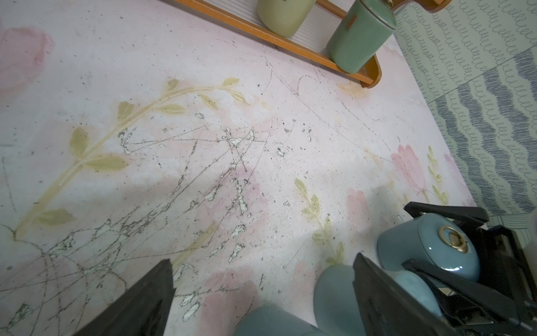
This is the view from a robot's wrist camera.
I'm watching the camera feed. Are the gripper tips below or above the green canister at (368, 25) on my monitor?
Below

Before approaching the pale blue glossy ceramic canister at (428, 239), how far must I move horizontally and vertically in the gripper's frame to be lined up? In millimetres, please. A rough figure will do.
Right 188 mm; down 83 mm

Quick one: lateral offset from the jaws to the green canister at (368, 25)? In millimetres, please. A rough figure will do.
Right 159 mm

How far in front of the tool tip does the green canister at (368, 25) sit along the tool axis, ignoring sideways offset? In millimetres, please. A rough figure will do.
285 mm

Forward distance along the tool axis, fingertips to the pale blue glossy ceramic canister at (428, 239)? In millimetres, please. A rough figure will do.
93 mm

